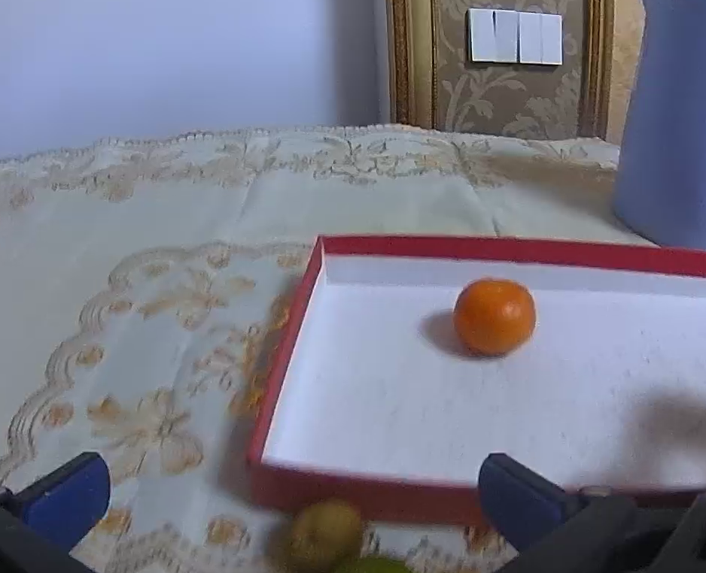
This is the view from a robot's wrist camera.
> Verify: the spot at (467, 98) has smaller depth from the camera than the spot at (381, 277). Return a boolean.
False
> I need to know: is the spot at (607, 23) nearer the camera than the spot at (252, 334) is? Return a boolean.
False
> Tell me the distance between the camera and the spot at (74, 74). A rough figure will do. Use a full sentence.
Along the camera's viewing axis, the spot at (74, 74) is 0.85 meters out.
